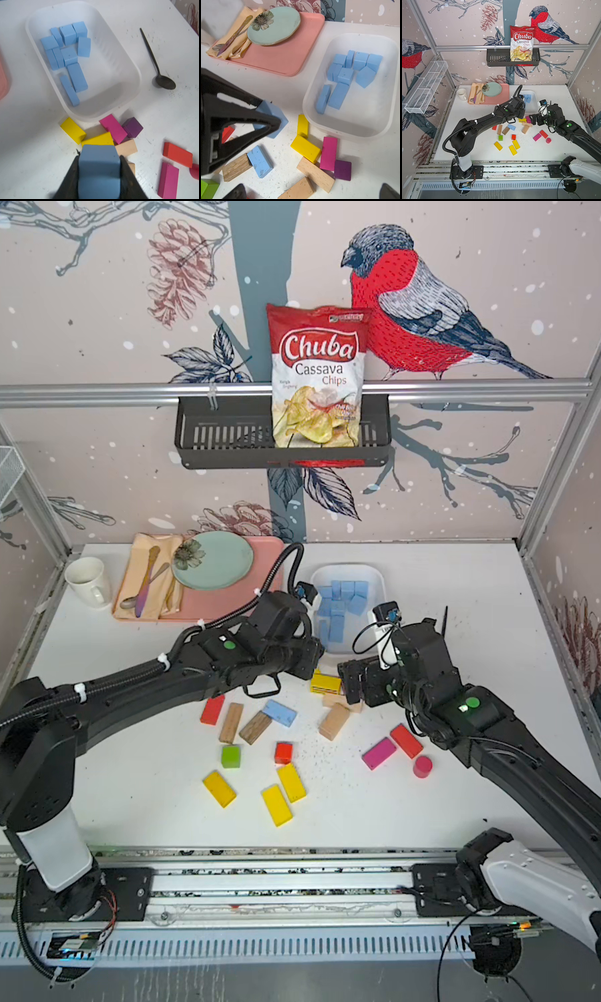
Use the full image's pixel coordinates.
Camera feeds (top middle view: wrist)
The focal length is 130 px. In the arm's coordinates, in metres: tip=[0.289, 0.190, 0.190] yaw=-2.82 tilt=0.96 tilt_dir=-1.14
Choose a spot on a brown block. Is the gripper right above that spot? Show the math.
Brown block: pixel (235, 167)
Spot straight below the gripper: (327, 191)
Error right in the image: about -0.194 m
Error up in the image: about 0.039 m
Image right, in the arm's axes = (cos(yaw), sin(yaw)) = (cos(-2.82), sin(-2.82)) = (-0.949, -0.316)
Image up, in the arm's axes = (-sin(yaw), cos(yaw)) = (0.316, -0.949)
Move = error right * image right + error up * image up = -0.194 * (-0.949, -0.316) + 0.039 * (0.316, -0.949) = (0.196, 0.024) m
New position = tip + move = (0.289, 0.190) + (0.196, 0.024) = (0.485, 0.214) m
Distance to move = sqrt(0.196^2 + 0.024^2) = 0.197 m
Lined up (within 0.02 m)? 0.197 >= 0.02, so no
